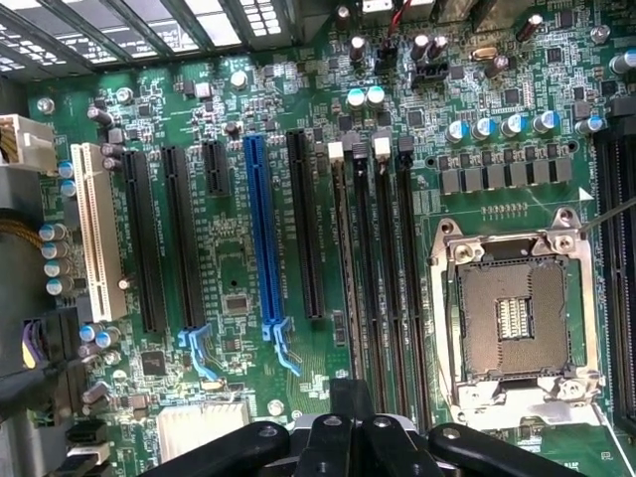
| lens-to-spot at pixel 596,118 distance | 17.5 centimeters |
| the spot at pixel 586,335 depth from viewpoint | 18.7 centimeters |
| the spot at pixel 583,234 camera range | 18.3 centimeters |
